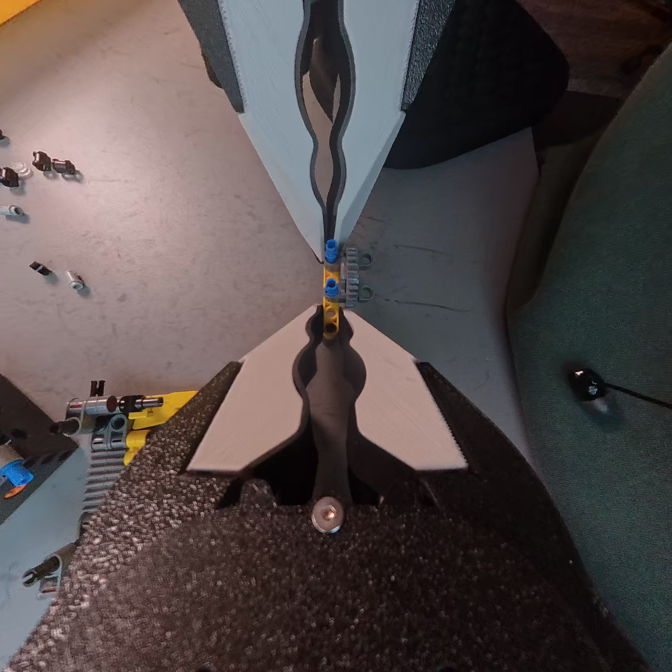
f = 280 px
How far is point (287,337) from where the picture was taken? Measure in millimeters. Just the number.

108

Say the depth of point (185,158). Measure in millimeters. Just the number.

179

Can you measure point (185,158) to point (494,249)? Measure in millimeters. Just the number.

206

